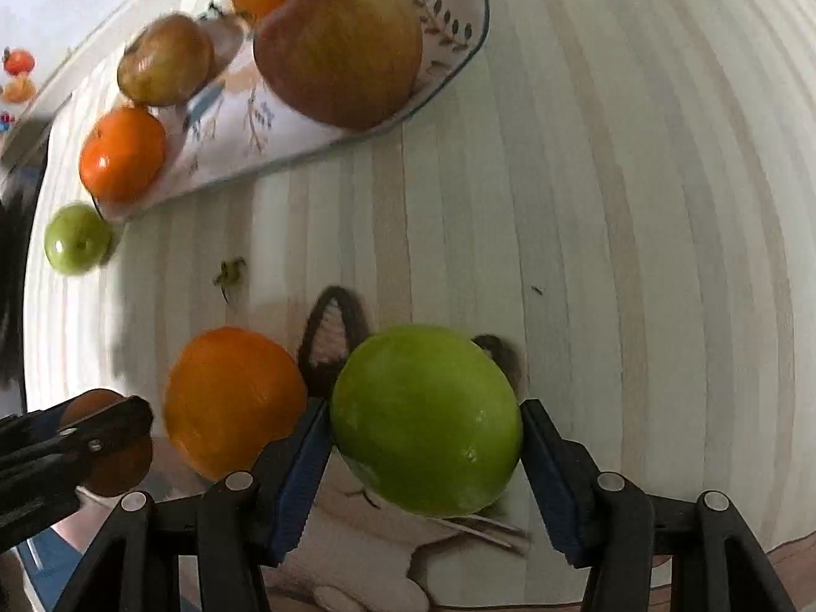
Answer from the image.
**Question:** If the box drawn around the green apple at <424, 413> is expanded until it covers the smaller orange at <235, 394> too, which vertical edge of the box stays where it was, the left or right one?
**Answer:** right

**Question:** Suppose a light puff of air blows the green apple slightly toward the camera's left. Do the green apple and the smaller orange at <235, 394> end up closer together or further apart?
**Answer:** closer together

